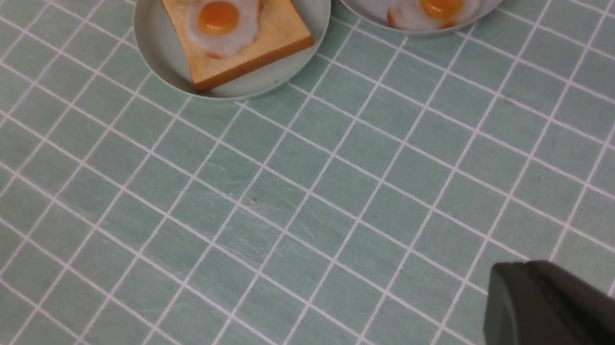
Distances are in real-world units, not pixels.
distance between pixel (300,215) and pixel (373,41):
18.1 cm
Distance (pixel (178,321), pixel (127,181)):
13.4 cm
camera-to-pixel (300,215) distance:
43.2 cm
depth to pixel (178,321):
41.3 cm
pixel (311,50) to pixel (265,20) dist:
5.1 cm
